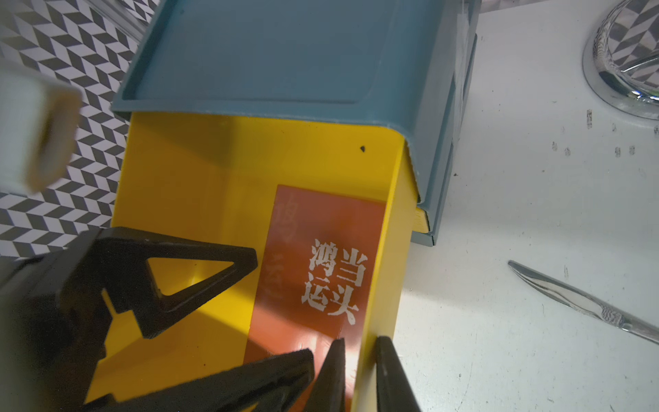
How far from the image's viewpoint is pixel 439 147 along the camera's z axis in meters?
0.117

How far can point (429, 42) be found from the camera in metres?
0.080

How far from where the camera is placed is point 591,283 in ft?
0.724

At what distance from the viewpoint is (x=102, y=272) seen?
0.126 meters

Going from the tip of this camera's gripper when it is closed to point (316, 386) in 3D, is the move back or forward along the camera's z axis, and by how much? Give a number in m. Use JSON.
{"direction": "back", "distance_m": 0.027}

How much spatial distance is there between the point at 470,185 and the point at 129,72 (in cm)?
32.5

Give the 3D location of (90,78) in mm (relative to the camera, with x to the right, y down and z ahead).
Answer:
(-530, -264, 488)

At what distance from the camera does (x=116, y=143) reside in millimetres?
536

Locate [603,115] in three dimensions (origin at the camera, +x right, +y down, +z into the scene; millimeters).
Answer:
(289, -100, 252)

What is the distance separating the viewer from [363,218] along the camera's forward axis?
0.140 m

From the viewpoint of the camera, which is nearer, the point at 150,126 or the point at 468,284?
the point at 150,126

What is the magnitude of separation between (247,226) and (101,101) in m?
0.603

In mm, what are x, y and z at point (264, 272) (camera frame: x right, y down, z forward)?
(-54, 40, 167)

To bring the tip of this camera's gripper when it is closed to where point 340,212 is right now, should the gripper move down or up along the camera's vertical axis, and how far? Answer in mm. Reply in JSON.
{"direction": "up", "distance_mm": 51}

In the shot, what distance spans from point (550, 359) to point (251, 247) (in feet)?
0.955

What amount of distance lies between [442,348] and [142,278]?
0.274 m

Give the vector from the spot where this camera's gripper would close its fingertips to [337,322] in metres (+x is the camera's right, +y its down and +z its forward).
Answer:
(-0.007, 0.010, 0.043)

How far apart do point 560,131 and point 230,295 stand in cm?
37.8

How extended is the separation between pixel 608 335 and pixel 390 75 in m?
0.300

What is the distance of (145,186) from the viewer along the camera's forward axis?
0.532ft

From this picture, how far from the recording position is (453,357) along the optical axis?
0.804 feet

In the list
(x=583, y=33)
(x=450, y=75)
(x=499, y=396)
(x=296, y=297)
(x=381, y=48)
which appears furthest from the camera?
(x=583, y=33)

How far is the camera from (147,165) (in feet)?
0.533

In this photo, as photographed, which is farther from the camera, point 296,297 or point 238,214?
point 238,214

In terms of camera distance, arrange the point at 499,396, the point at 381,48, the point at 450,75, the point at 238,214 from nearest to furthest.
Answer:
1. the point at 381,48
2. the point at 450,75
3. the point at 238,214
4. the point at 499,396

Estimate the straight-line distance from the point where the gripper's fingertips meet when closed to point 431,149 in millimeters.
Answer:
86

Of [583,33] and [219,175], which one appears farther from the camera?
[583,33]
